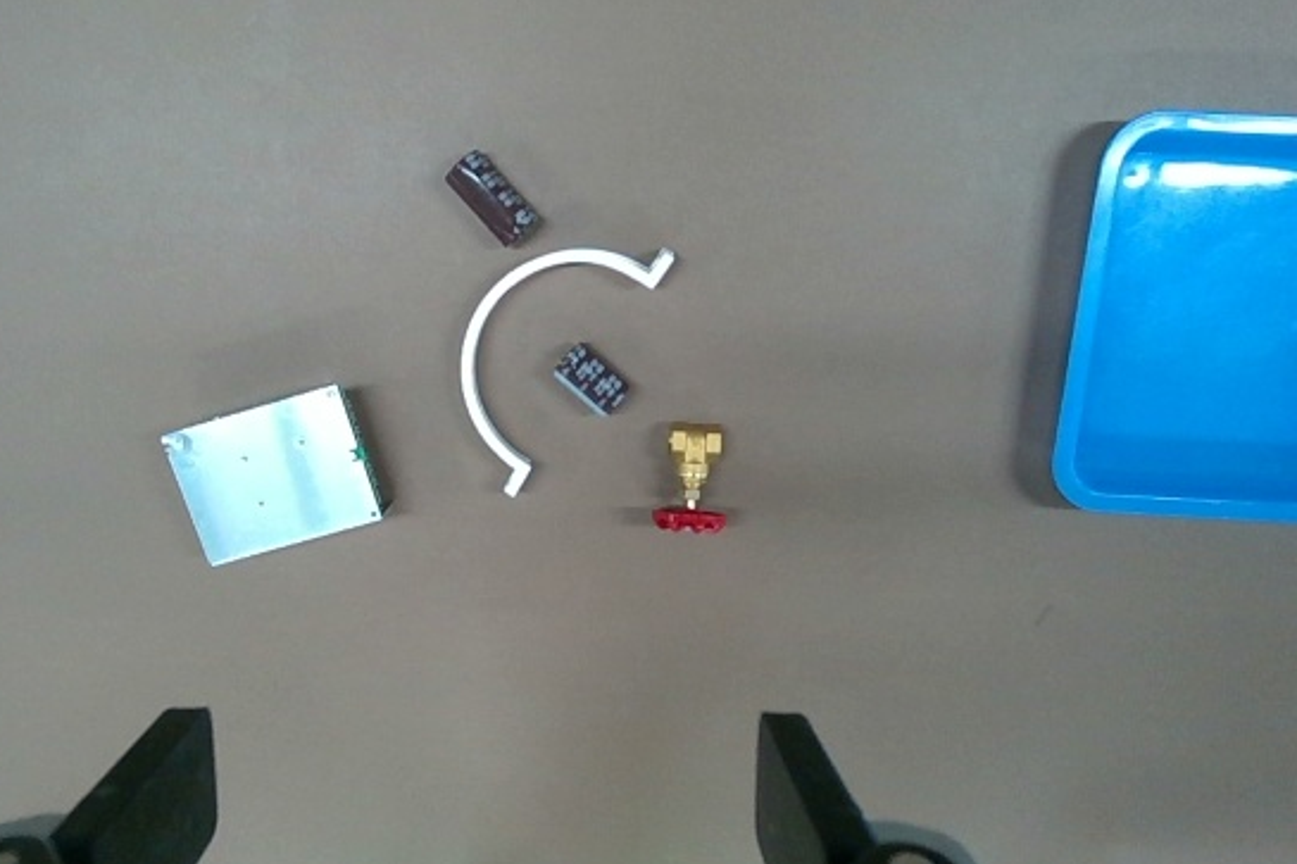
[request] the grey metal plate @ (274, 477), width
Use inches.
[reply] The grey metal plate @ (274, 477): about 5 in.
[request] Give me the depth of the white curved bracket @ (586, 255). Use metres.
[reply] It's about 0.62 m away.
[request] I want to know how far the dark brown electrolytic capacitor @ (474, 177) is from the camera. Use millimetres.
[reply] Roughly 599 mm from the viewpoint.
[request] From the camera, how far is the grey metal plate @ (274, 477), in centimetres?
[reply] Roughly 63 cm from the viewpoint.
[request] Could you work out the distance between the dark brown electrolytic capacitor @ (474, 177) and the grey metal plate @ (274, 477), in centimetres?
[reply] approx 24 cm
